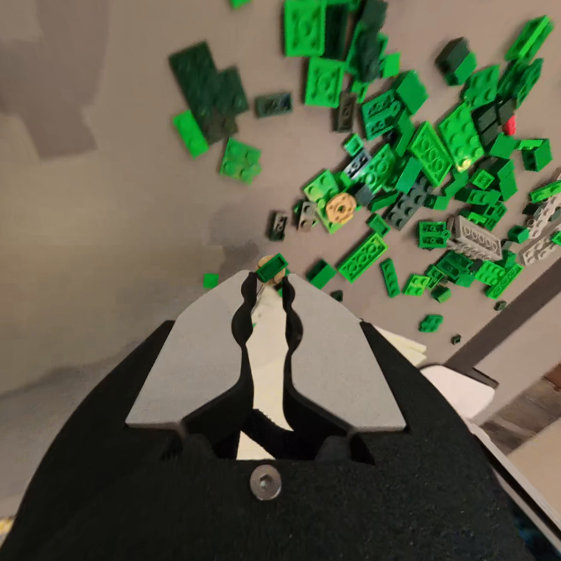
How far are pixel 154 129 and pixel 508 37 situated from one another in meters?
0.175

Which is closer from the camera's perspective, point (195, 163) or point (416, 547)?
point (416, 547)

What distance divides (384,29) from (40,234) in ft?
0.581

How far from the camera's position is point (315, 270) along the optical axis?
17.0 centimetres

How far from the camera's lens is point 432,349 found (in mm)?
255

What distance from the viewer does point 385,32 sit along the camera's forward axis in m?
0.127

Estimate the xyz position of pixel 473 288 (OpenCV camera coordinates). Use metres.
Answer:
(0.158, 0.008, 0.229)

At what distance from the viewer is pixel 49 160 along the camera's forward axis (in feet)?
0.358

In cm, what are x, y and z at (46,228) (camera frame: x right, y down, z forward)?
(-10.6, -2.3, 11.9)

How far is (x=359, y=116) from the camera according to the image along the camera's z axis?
0.139 meters

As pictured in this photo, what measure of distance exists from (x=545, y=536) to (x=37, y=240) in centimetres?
39.6

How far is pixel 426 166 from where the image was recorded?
154 millimetres

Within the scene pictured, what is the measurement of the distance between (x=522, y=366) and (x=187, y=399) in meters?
0.409

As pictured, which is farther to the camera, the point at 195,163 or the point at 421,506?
the point at 195,163

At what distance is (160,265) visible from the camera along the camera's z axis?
5.60 inches

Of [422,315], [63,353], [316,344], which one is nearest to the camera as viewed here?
[316,344]

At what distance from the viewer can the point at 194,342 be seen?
8.3cm

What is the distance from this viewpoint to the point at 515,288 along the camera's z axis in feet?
0.807

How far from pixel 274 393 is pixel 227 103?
192 mm

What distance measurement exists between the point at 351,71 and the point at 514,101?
9.8 centimetres

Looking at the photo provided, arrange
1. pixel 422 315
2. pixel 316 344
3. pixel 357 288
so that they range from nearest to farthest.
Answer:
1. pixel 316 344
2. pixel 357 288
3. pixel 422 315

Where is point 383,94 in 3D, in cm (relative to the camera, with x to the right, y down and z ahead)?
(4.7, -8.5, 13.4)

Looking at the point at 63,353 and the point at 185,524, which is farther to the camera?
the point at 63,353
